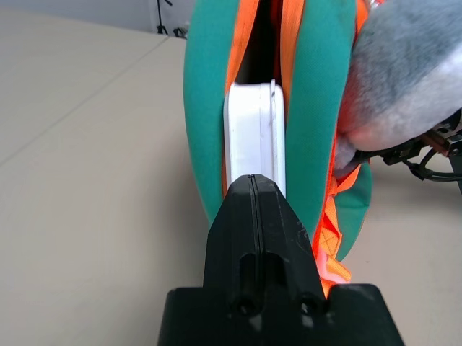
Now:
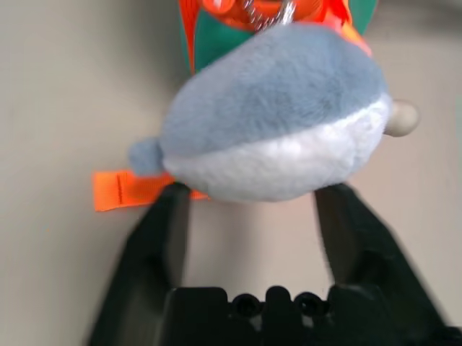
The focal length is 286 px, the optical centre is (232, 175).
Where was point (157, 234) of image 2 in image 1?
on the gripper
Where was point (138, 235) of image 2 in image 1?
on the gripper
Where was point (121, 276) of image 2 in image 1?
on the gripper
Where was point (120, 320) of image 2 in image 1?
on the gripper
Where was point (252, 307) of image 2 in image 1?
on the gripper
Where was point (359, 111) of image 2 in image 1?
out of view
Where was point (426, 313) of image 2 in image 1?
on the gripper
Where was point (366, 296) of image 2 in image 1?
on the gripper
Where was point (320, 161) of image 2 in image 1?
out of view
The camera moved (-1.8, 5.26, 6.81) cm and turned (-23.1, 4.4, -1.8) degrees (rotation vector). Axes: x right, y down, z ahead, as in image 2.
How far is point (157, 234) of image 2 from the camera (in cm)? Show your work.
In image 1: it moves with the camera, so can't triangulate
Depth ≈ 8.8 cm
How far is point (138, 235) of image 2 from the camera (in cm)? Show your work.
In image 1: it moves with the camera, so can't triangulate
Depth ≈ 8.8 cm
